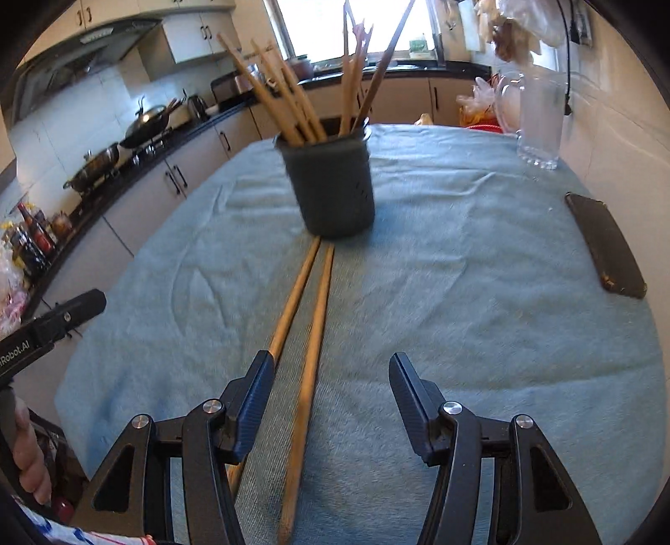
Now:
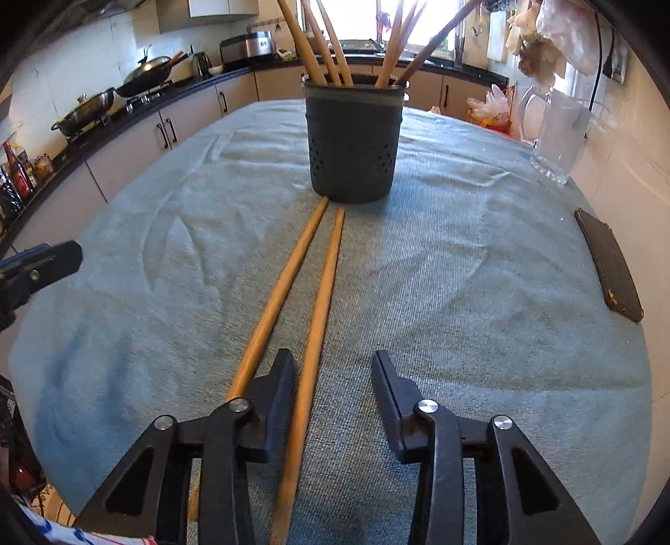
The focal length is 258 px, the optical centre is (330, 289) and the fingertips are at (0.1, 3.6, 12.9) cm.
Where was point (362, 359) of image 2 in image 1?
[351, 375]
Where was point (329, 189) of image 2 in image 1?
[318, 230]
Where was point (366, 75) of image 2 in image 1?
[334, 117]
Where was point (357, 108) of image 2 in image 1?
[326, 158]
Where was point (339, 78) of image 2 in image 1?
[312, 127]
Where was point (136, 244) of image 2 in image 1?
[164, 297]
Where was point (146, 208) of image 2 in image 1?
[168, 263]
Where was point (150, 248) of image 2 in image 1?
[176, 300]
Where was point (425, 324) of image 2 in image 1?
[403, 340]
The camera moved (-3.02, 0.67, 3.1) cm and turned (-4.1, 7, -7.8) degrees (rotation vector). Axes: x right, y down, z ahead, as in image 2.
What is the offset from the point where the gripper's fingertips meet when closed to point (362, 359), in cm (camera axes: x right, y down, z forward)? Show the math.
Same point in image 1: (351, 375)
Lens distortion: small
Corrected for the turn = (351, 375) rotated by (4.1, -7, 7.8) degrees = (309, 355)
Disparity in x = 309 - 362 = -53 px
Pixels from centre = 309 - 330 = -21 px
Depth = (focal length * move right - pixels from centre * move ahead) / disparity = (258 * (-3.02) - (-21) * 3.1) / (-53) = (-779.16 - (-65.1)) / (-53) = -714.06 / (-53) = 13.5 cm
Right of the camera = (x - centre x) * depth / focal length = (362 - 330) * 13.5 / 258 = 1.7 cm
Down from the camera = (y - centre y) * depth / focal length = (359 - 289) * 13.5 / 258 = 3.7 cm
From the fingertips = (right, down, depth) - fingertips = (1.7, 3.7, 13.5) - (0.1, 3.6, 12.9) = (1.6, 0.1, 0.6) cm
If I closed now, would that point be between the fingertips? maybe
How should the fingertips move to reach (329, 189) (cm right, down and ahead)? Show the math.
Same point in image 1: (318, 230)
Lens distortion: small
Corrected for the turn = (318, 230) rotated by (4.1, -7, 7.8) degrees = (295, 206)
Disparity in x = 295 - 329 = -34 px
Pixels from centre = 295 - 330 = -35 px
Depth = (focal length * move right - pixels from centre * move ahead) / disparity = (258 * (-3.02) - (-35) * 3.1) / (-34) = (-779.16 - (-108.5)) / (-34) = -670.66 / (-34) = 19.7 cm
Right of the camera ~ -0.1 cm
Down from the camera ~ -8.1 cm
From the fingertips = (right, down, depth) - fingertips = (-0.1, -8.1, 19.7) - (0.1, 3.6, 12.9) = (-0.2, -11.7, 6.8) cm
If I closed now, would that point be between the fingertips? no
